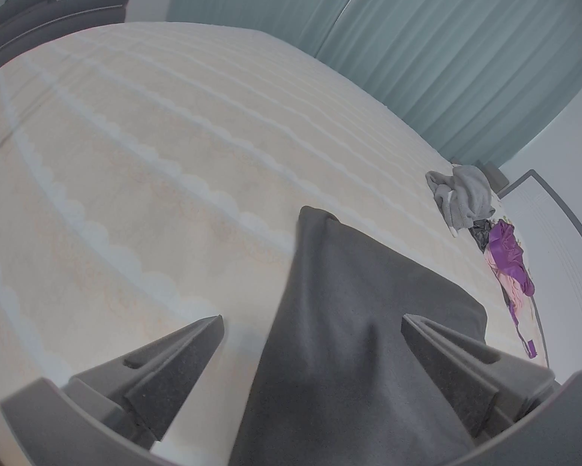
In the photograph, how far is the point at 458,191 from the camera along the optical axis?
1.102ft

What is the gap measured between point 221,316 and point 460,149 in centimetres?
179.9

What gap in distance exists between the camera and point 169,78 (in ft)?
0.683

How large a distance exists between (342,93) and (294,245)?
63.0 cm

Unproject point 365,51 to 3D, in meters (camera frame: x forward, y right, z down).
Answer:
(0.923, 0.463, -1.210)

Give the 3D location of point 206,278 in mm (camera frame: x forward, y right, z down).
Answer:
(117, -53, 28)

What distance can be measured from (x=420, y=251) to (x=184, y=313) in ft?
0.896

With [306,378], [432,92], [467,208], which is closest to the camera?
[306,378]

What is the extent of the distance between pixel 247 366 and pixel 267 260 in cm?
7.1

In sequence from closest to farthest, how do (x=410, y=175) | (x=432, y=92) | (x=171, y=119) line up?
(x=171, y=119), (x=410, y=175), (x=432, y=92)

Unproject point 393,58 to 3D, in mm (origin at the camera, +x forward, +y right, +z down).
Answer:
(884, 645, -1152)

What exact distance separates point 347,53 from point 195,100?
139.2 centimetres

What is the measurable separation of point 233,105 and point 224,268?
222 mm

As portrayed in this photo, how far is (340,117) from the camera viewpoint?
1.221ft

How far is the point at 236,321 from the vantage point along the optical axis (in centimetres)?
11.0

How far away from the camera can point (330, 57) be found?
1.033 metres

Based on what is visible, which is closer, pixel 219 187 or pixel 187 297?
pixel 187 297

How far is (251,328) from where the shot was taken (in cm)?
11.2

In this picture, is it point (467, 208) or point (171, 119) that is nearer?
point (171, 119)

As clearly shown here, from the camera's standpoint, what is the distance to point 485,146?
3.182ft

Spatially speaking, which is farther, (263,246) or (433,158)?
(433,158)

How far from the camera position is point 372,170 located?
29.4cm

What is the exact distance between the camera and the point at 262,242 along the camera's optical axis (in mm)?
147
